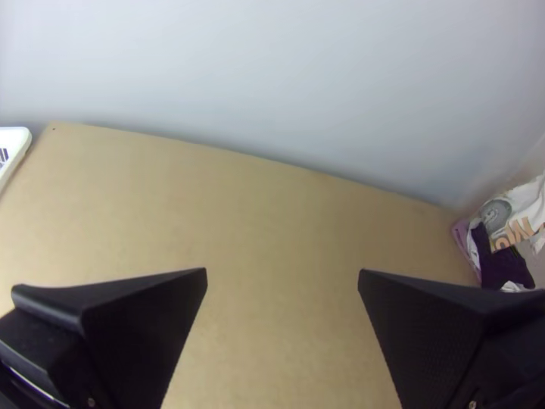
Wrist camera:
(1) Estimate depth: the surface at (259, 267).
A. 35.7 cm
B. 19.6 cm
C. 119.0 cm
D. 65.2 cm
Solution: A
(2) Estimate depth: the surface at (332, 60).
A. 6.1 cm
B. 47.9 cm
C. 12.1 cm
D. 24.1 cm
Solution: B
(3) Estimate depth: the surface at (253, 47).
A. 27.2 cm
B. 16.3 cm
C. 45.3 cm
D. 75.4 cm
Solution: C
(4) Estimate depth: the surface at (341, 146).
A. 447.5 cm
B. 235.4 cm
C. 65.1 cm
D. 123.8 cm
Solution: C
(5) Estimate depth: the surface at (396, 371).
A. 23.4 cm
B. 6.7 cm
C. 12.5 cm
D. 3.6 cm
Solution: B
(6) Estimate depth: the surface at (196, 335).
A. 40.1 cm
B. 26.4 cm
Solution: B
